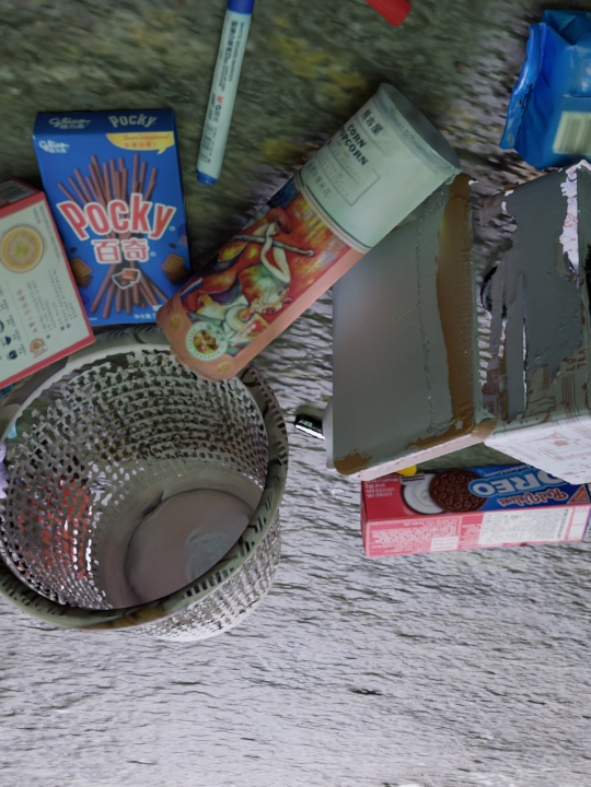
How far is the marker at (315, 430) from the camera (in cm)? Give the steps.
Edge pixels: (294, 414), (413, 476)
Physical span across the view ≈ 11.5 cm
Span in the image = √((413 - 294)² + (476 - 414)²) = 134 px
Focal length ≈ 1000 px
Distance = focal length × physical span / span in the image = 1000 × 11.5 / 134 = 85.8 cm
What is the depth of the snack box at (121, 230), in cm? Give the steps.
Edge pixels: (102, 110), (125, 324)
Physical span across the view ≈ 14.2 cm
Span in the image = √((125 - 102)² + (324 - 110)²) = 215 px
Distance = focal length × physical span / span in the image = 1000 × 14.2 / 215 = 66.0 cm
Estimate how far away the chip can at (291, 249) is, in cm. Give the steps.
Edge pixels: (428, 120), (186, 365)
Physical span across the view ≈ 22.2 cm
Span in the image = √((428 - 186)² + (365 - 120)²) = 344 px
Distance = focal length × physical span / span in the image = 1000 × 22.2 / 344 = 64.5 cm
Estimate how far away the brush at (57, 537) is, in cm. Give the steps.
Edge pixels: (52, 469), (45, 595)
Physical span across the view ≈ 10.7 cm
Span in the image = √((52 - 45)² + (595 - 469)²) = 126 px
Distance = focal length × physical span / span in the image = 1000 × 10.7 / 126 = 84.9 cm
